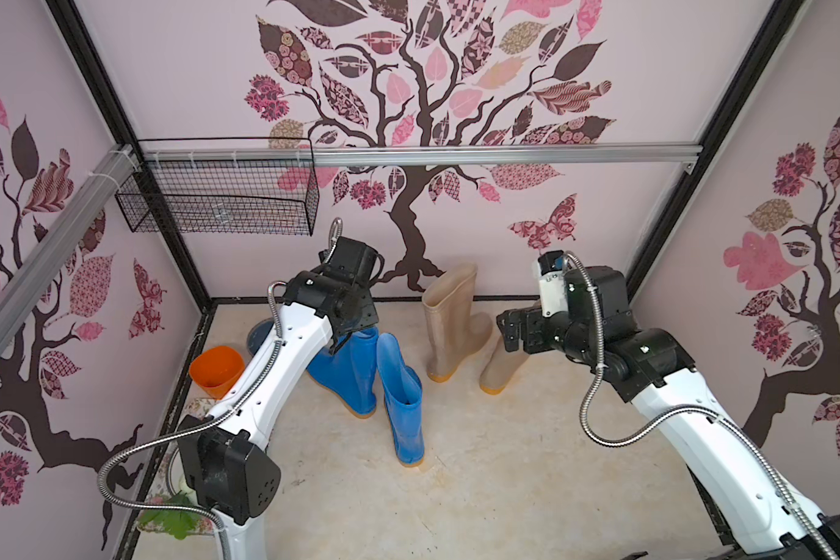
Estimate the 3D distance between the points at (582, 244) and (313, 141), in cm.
72.5
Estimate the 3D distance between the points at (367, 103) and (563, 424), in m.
0.794
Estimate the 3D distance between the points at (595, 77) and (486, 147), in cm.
23.3
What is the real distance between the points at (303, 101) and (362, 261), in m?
0.434
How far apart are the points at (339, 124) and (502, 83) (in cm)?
33.2
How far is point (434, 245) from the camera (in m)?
1.170
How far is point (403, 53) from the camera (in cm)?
81.2
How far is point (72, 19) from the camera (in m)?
0.729
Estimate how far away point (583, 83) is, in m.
0.856
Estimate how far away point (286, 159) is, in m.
0.927
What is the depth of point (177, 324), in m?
1.073
